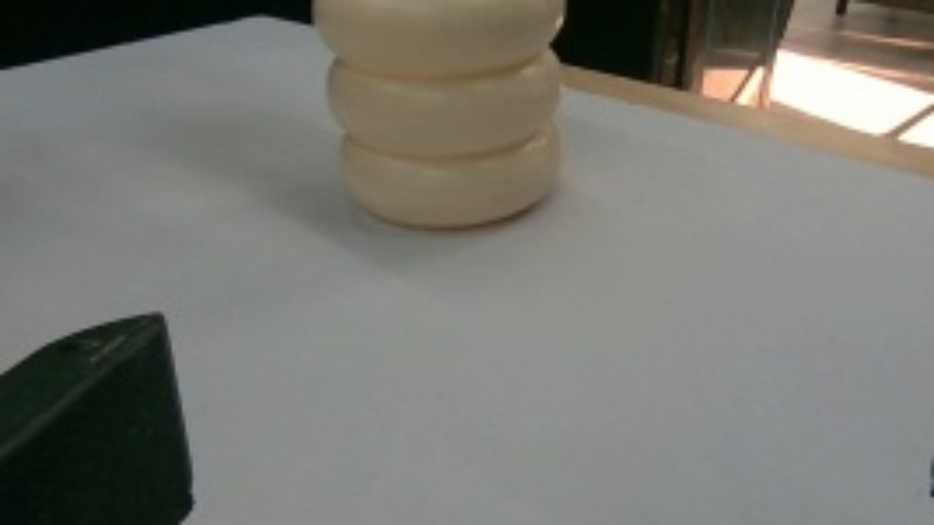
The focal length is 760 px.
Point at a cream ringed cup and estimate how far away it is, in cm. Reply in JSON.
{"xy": [446, 92], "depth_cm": 29.5}
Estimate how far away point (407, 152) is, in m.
0.310
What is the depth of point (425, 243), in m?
0.323
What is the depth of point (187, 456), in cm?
8.9
